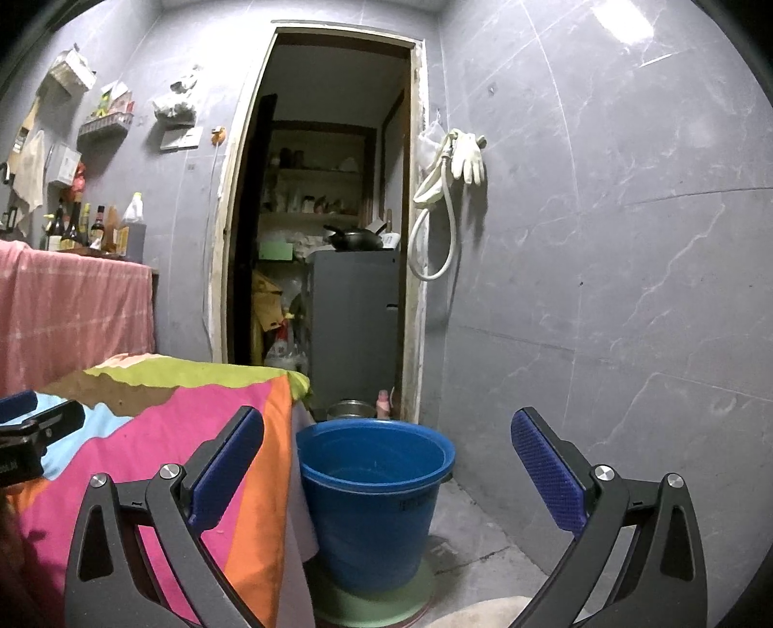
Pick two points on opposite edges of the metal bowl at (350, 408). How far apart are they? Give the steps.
Actual size: about 21.9 cm
Edges: (327, 410), (375, 408)
Apparent size = sqrt((375 - 327)^2 + (410 - 408)^2) = 48 px
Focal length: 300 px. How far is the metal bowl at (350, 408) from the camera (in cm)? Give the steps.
Depth = focal length * actual size / apparent size = 300 * 21.9 / 48 = 136.9 cm
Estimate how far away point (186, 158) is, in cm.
76.3
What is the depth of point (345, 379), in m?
1.378
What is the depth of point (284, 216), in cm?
204.4
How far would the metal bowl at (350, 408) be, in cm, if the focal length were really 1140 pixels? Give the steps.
Depth = focal length * actual size / apparent size = 1140 * 21.9 / 48 = 520.1 cm
